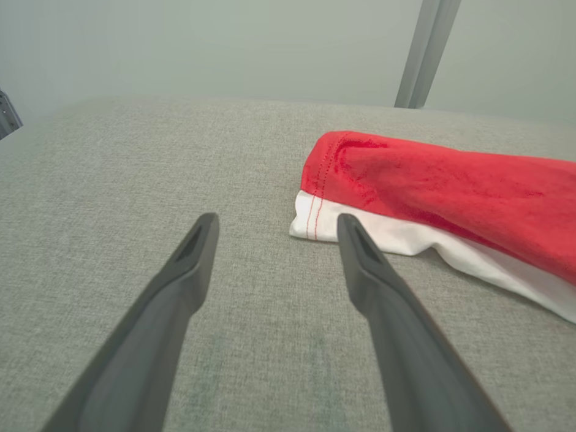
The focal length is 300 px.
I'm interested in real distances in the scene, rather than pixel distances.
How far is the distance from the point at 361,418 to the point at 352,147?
14.0cm

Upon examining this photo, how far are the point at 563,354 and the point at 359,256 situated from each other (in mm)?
129

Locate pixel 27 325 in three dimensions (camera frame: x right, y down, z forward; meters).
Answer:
(-0.125, 0.053, 0.135)

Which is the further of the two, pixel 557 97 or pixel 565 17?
pixel 557 97

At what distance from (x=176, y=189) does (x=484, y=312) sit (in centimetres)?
19.5

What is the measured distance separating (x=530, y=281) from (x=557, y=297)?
14 millimetres

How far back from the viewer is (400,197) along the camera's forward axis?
18.0cm

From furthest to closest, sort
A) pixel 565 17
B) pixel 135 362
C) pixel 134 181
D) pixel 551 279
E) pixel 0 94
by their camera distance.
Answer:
pixel 0 94 → pixel 565 17 → pixel 134 181 → pixel 551 279 → pixel 135 362

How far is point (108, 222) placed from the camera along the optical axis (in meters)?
0.183

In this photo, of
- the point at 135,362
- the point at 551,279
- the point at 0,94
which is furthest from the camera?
the point at 0,94

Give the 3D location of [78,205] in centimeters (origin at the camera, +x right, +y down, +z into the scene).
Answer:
(-14.1, -0.7, 19.3)

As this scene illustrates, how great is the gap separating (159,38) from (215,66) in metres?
0.117

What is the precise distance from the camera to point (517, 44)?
556 mm

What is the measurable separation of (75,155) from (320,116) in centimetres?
22.5

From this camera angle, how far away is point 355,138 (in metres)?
0.189

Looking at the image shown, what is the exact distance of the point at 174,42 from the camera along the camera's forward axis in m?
0.559

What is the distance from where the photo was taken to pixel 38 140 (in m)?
0.257

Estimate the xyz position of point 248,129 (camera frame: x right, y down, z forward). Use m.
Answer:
(-0.036, -0.079, 0.274)

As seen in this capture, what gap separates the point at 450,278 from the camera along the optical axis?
0.167 meters

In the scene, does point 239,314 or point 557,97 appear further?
point 557,97

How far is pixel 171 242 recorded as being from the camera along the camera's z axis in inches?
6.85

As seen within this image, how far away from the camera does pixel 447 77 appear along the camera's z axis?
0.615 metres

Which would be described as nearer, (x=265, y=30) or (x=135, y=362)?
(x=135, y=362)
